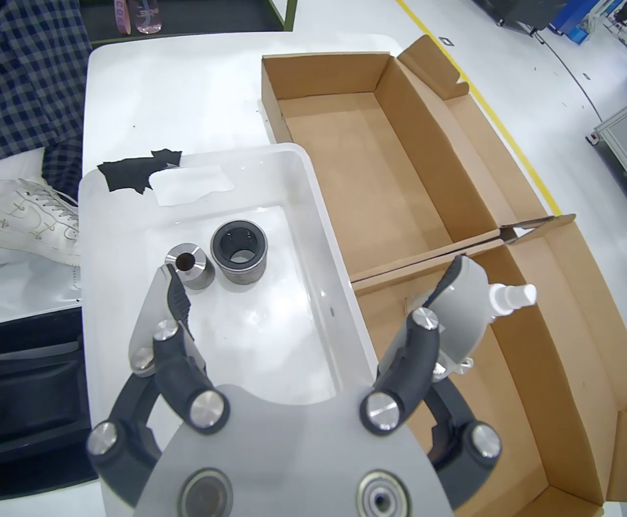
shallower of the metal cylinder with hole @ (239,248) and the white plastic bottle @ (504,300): the white plastic bottle
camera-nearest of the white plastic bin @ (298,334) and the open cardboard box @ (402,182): the white plastic bin
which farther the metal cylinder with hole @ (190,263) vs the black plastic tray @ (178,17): the black plastic tray
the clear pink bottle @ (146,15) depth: 605 mm
